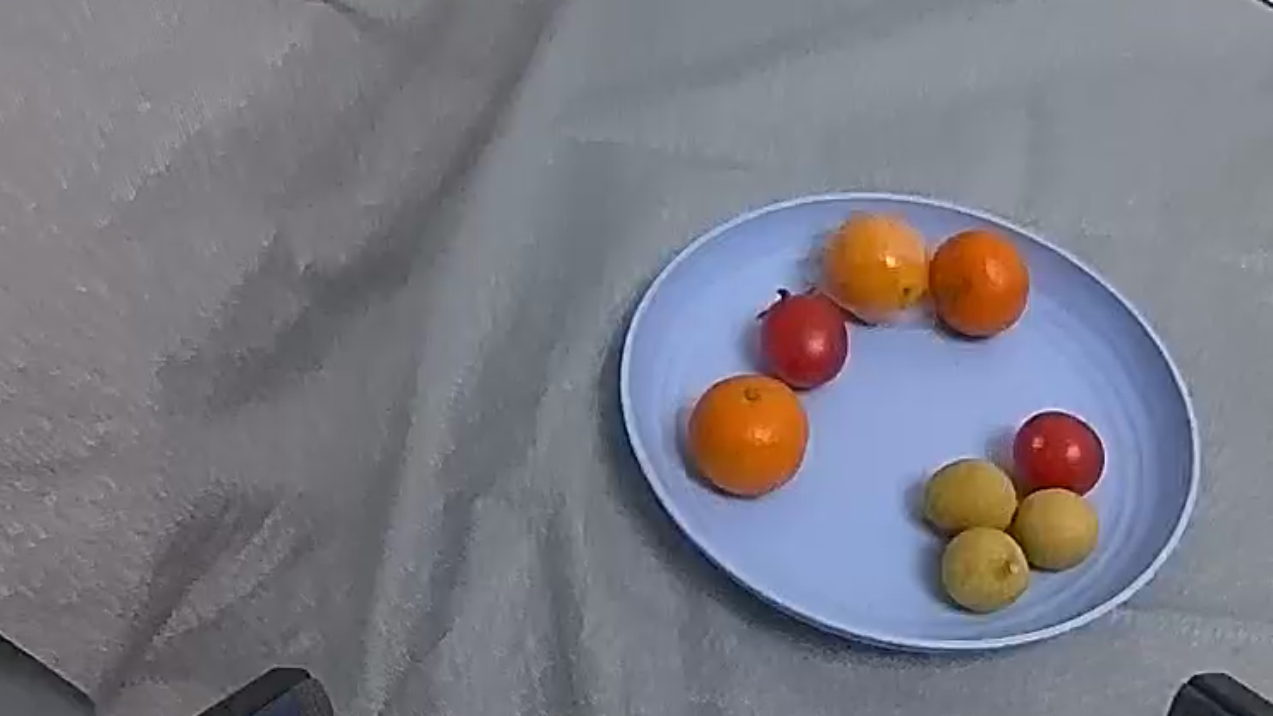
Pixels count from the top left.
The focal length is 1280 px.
<question>For the part of the blue plate @ (839, 548) to be deleted by the crop, which half of the frame should be trimmed off, left or right?</question>
<answer>right</answer>
<question>Sweeping your gaze down the frame from its upper edge, which would you notice first, the oval red tomato @ (799, 339) or the small round yellow fruit @ (981, 572)?</question>
<answer>the oval red tomato</answer>
<question>If the photo were flipped upside down, which of the oval red tomato @ (799, 339) or the small round yellow fruit @ (981, 572) would end up nearer the top edge?</question>
<answer>the small round yellow fruit</answer>
